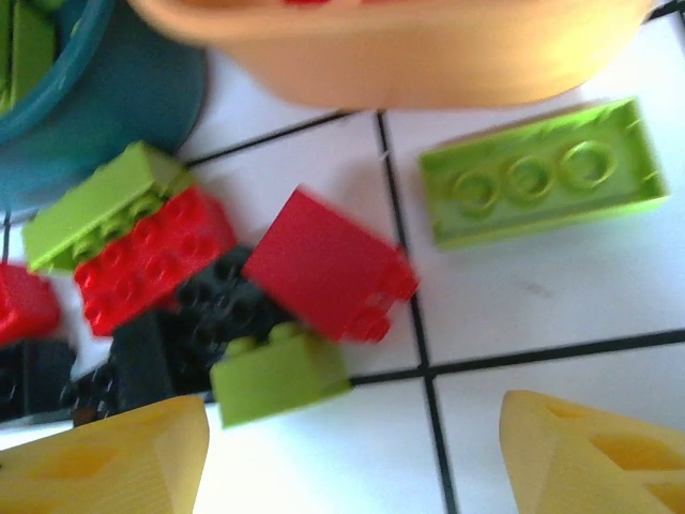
[request] If a tool sits on the right side of the lime oblong brick seen at (x=126, y=190) in the camera's view and pushes it sideways, will the lime oblong brick seen at (x=126, y=190) move away from the gripper? Format: JSON
[reply] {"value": "yes"}
[request] If the arm picks up the red lego seen at (x=336, y=275) and sets it down on the lime oblong brick seen at (x=126, y=190), is its sideways motion in the image rightward? Format: JSON
[reply] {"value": "no"}
